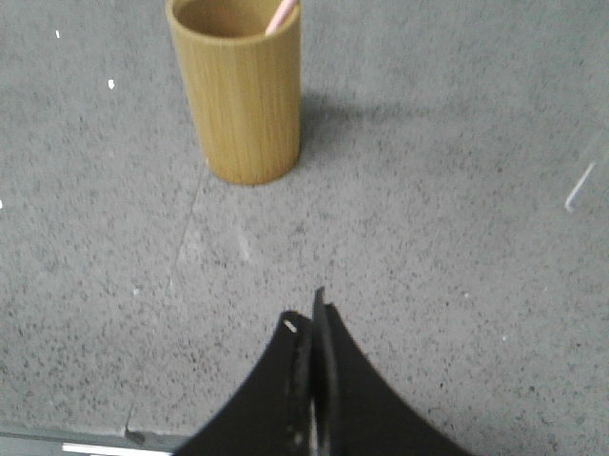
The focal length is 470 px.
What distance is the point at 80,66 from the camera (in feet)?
1.50

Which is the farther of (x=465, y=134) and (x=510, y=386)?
(x=465, y=134)

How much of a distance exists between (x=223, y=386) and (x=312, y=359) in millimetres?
205

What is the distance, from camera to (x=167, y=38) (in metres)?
0.48

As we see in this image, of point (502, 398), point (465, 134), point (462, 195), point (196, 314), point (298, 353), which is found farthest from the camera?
point (465, 134)

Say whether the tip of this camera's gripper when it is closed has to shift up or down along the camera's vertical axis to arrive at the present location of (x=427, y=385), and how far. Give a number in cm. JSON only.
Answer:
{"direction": "down", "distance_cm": 6.8}

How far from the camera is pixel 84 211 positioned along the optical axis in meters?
0.36

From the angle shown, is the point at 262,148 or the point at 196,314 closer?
the point at 196,314

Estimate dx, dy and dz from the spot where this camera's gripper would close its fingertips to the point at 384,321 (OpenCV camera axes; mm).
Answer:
(51, 36, 187)

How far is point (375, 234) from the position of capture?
0.34 meters

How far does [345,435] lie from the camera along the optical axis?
0.213ft

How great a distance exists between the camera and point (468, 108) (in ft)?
1.37

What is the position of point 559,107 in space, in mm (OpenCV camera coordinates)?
(228, -97, 417)

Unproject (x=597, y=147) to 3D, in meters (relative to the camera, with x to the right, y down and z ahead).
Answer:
(0.243, -0.057, 0.389)

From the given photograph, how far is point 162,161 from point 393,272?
205 millimetres

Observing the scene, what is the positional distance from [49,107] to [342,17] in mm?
303

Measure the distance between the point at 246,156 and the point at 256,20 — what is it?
94mm

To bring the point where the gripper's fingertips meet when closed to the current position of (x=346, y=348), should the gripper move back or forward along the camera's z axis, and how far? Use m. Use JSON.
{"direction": "back", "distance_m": 0.025}

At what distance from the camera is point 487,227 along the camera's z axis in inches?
13.56

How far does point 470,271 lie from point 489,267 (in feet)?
0.04

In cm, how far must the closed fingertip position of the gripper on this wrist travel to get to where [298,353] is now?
2.7

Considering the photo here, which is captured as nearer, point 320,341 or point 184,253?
point 320,341

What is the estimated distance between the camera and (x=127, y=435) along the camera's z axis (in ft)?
0.88

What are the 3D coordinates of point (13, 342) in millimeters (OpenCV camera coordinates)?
(-181, 79, 298)

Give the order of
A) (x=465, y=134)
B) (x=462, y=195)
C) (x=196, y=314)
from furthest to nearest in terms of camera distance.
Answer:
(x=465, y=134)
(x=462, y=195)
(x=196, y=314)

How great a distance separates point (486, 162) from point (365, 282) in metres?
0.15

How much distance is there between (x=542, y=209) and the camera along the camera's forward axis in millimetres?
353
